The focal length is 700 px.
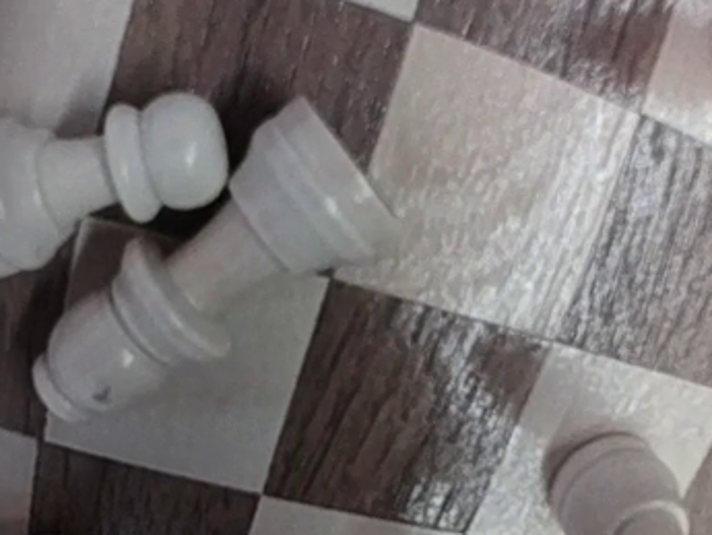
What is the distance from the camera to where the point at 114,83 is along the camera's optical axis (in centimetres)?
7.2

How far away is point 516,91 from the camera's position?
7.7cm

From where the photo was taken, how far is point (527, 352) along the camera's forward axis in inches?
3.40

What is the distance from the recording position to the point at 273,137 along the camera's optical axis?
64mm

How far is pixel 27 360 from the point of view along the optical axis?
79 mm

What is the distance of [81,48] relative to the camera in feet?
0.232

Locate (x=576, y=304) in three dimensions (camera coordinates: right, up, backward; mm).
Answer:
(28, -4, -85)

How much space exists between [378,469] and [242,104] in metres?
0.049

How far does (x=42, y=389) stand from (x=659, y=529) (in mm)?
73

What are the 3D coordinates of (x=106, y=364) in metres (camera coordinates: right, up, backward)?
(-0.025, -0.010, -0.067)

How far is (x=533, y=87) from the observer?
3.05 inches

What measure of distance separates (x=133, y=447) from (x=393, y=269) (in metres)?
0.039

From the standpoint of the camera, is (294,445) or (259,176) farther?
(294,445)

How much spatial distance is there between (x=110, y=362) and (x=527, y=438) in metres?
0.054

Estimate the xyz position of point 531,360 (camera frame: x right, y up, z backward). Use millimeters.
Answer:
(22, -12, -87)

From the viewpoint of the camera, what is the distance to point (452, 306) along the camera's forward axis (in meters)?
0.084

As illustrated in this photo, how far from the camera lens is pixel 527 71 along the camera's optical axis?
0.077 meters

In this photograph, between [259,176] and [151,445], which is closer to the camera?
[259,176]

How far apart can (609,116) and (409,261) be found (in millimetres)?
30
